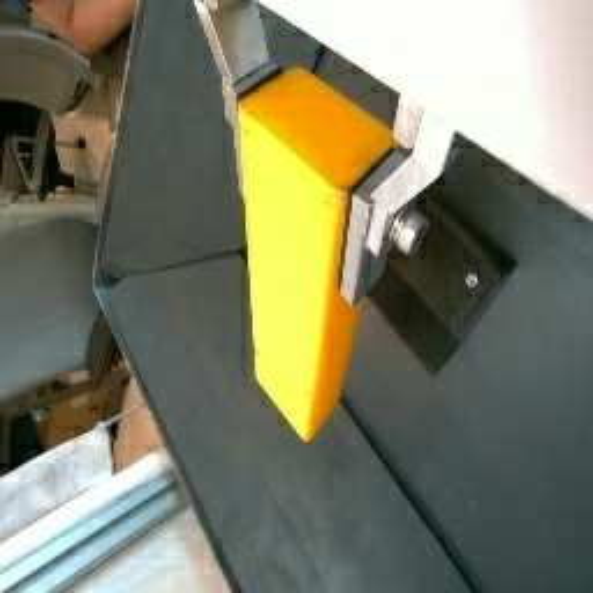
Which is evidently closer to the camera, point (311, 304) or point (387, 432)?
point (311, 304)

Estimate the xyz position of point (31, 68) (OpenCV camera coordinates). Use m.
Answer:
(-1.115, -0.739, 1.545)

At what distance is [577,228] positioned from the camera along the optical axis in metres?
0.301

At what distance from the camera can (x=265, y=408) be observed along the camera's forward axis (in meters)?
0.478

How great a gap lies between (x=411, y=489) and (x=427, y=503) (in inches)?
0.81

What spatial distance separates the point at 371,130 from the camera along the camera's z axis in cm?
12.4

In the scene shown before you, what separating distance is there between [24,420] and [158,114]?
8.936 ft

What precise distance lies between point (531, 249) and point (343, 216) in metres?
0.289

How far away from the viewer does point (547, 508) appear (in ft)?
1.104

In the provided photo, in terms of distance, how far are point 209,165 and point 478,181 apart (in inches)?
13.26

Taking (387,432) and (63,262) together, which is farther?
(63,262)

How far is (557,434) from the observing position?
32.6 cm

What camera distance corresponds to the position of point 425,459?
1.347ft

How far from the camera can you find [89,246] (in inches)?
51.01

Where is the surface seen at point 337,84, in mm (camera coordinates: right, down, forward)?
(57, -191, 432)

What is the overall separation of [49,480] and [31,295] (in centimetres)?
93.9

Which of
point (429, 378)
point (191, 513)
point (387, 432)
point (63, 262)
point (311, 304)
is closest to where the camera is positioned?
point (311, 304)

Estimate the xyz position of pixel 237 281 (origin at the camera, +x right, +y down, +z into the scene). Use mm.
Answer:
(-80, -17, 551)

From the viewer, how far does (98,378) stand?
103.9 centimetres

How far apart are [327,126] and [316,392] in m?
0.111

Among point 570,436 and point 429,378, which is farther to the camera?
point 429,378

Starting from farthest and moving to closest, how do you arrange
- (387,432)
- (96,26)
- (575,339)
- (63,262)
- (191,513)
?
(63,262) → (96,26) → (191,513) → (387,432) → (575,339)

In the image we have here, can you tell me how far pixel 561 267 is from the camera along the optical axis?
31.1 centimetres
